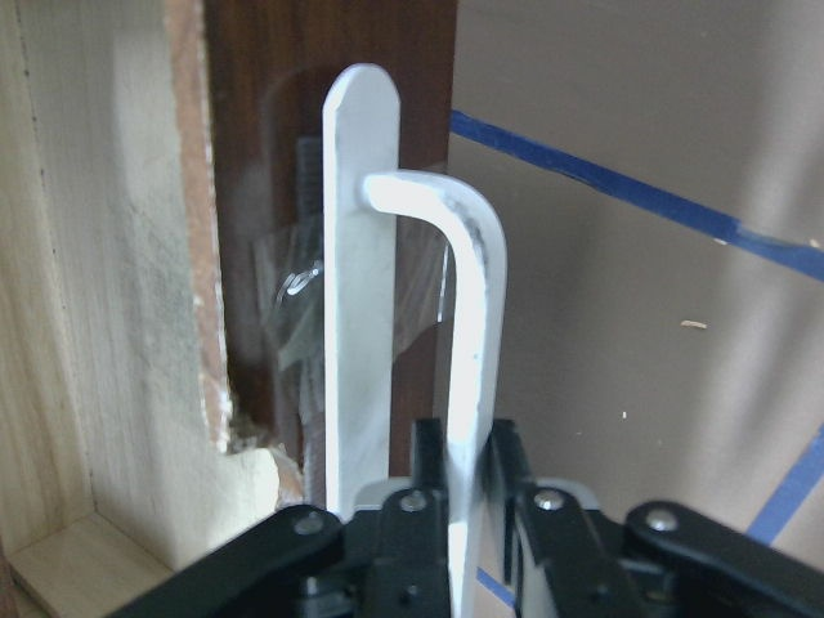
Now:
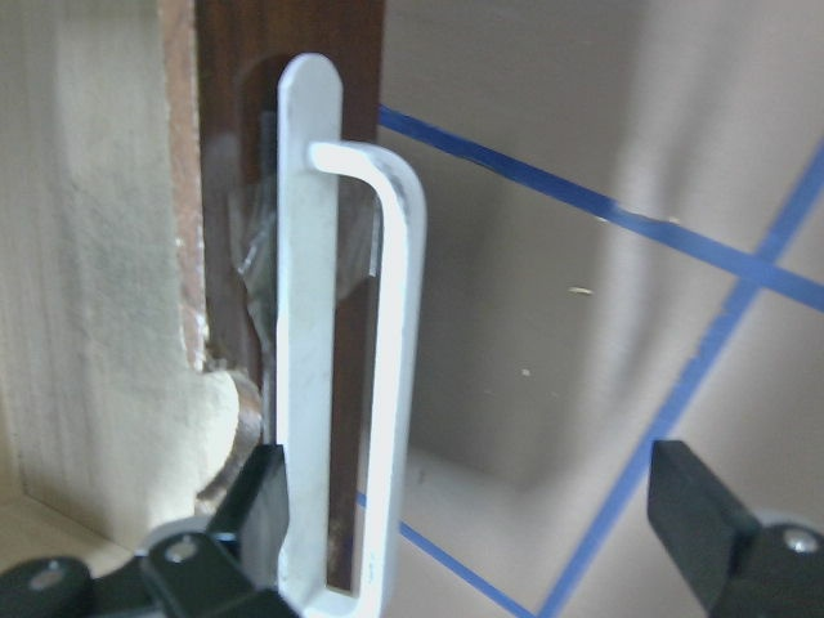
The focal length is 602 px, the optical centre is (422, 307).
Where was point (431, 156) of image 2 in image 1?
[516, 168]
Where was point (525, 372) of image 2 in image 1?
[625, 415]
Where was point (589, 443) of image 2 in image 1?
[700, 501]
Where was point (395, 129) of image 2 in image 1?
[472, 138]
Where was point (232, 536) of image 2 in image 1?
on the gripper
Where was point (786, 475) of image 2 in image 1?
out of view
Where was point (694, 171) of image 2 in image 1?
out of view
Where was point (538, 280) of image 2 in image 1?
[641, 310]
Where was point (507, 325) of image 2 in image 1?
[604, 360]
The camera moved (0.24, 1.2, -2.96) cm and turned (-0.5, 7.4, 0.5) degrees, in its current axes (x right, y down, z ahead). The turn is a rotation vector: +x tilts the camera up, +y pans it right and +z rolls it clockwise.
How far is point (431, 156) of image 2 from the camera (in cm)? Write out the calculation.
In image 1: (516, 168)
Lens distortion: small
Without the rotation = (516, 168) rotated by (0.5, -7.4, -0.5) degrees = (436, 164)
Disparity in y = 164 - 156 = 8 px, too small to triangulate
Depth by eye: about 30.5 cm
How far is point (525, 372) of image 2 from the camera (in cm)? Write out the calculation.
In image 1: (625, 415)
Lens distortion: small
Without the rotation = (625, 415) rotated by (0.5, -7.4, -0.5) degrees = (542, 405)
Disparity in y = 405 - 372 = 33 px
Pixels from centre = 405 - 307 = 98 px
Depth = (focal length * move down - pixels from centre * move ahead) / disparity = (602 * 1.2 - 98 * (-2.96)) / 33 = (722.4 - (-290.08)) / 33 = 1012.48 / 33 = 30.7 cm
